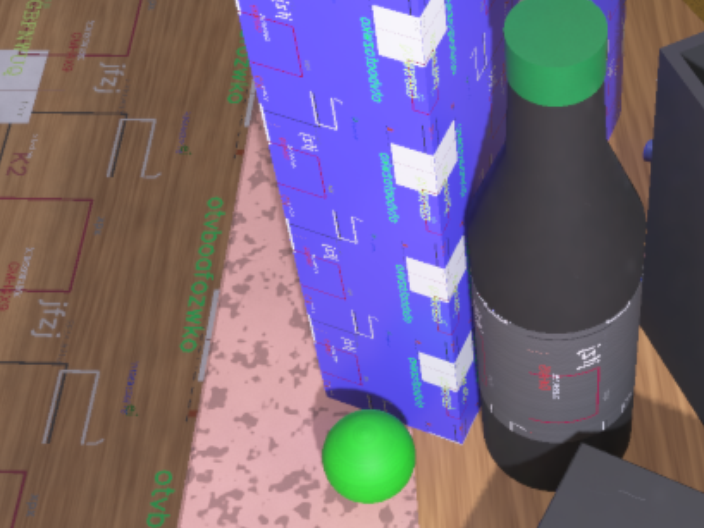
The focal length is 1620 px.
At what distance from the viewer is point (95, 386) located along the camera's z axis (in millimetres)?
1621

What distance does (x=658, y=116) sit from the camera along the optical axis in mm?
559

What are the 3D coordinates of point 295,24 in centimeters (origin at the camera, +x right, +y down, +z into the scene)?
(-1.7, -7.0, 47.7)

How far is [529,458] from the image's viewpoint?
61.5 cm

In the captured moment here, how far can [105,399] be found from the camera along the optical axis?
161.1cm

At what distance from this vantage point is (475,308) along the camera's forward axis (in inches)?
22.23

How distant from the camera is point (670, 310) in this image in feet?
2.055

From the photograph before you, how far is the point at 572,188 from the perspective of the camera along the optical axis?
497mm

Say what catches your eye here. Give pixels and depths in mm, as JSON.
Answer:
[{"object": "bottle", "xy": [555, 253], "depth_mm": 511}]

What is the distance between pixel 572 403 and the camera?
57.6 centimetres
